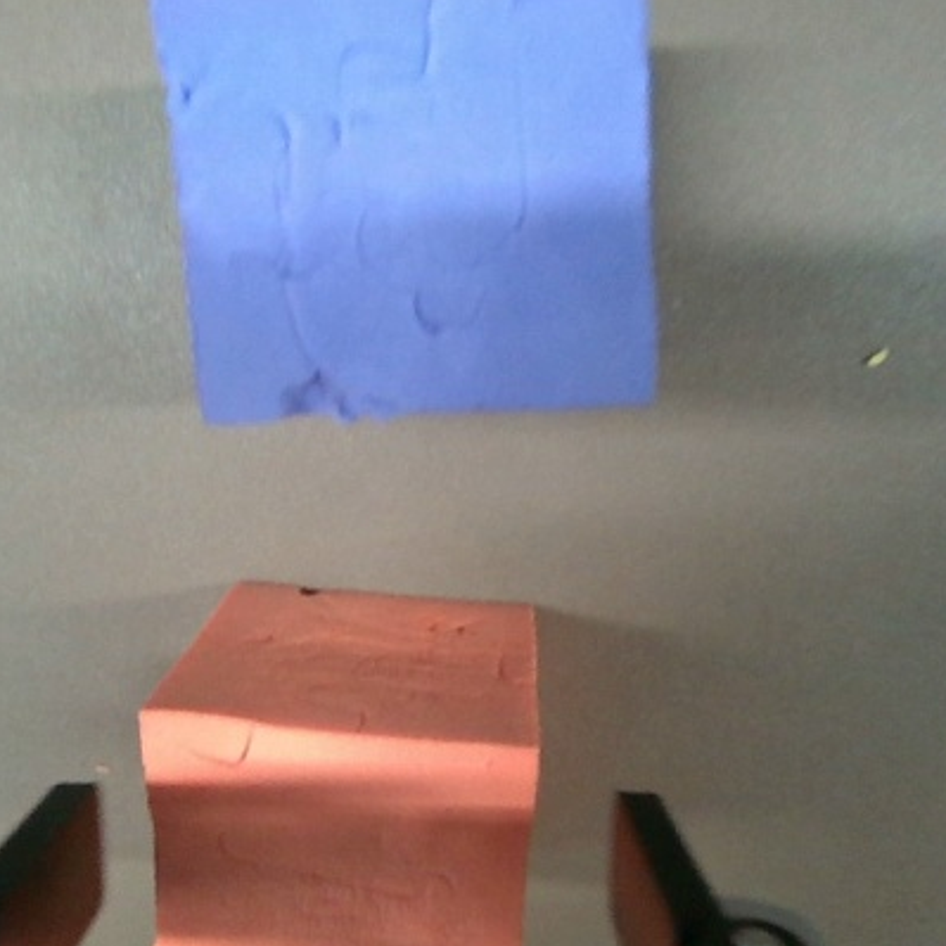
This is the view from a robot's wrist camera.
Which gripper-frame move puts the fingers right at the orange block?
left by 1 millimetre; up by 15 millimetres; back by 26 millimetres
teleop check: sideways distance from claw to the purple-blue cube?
right by 10 millimetres
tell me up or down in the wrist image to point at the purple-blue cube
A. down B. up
B
